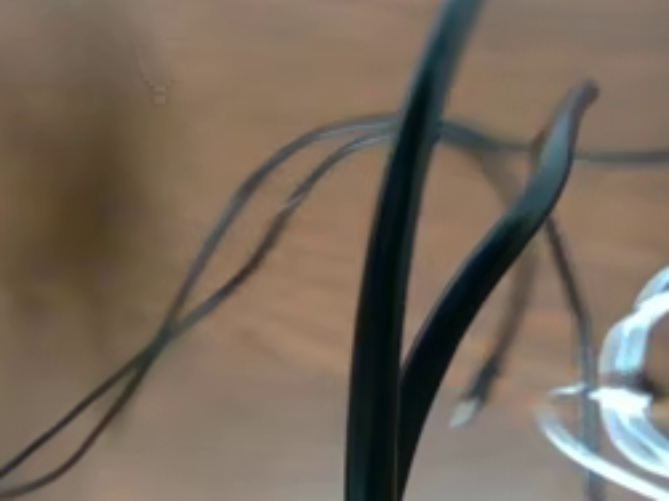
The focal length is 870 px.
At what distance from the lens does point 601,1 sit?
18.25 inches

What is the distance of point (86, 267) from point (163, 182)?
0.247 feet

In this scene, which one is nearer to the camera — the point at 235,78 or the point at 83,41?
the point at 235,78

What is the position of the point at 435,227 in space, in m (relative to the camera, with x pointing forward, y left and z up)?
(0.470, -0.055, 0.012)

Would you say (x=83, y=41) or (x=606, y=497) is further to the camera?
(x=83, y=41)

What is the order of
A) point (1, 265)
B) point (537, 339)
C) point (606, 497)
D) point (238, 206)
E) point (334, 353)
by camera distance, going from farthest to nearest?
point (1, 265) → point (238, 206) → point (334, 353) → point (537, 339) → point (606, 497)

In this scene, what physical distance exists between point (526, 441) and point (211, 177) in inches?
9.69

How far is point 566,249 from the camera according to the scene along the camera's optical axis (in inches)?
17.34

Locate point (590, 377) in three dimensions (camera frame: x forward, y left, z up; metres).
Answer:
(0.421, -0.126, -0.063)

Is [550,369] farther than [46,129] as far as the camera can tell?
No

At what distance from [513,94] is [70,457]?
1.114 feet

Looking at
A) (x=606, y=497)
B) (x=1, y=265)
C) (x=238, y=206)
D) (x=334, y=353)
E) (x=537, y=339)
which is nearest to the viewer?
(x=606, y=497)

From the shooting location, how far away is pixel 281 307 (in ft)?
1.628

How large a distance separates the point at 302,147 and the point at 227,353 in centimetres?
12.8

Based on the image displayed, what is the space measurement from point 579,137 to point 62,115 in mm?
343

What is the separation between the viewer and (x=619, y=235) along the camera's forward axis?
431 millimetres

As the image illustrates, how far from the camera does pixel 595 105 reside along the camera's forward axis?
0.452 metres

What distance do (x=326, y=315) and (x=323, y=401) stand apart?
0.048 meters

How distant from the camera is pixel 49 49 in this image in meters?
0.612

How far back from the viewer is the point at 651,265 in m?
0.422

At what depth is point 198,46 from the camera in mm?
561

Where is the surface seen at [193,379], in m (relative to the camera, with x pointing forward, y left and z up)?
(0.507, 0.083, -0.077)

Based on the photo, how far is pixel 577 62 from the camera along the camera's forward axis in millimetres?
461
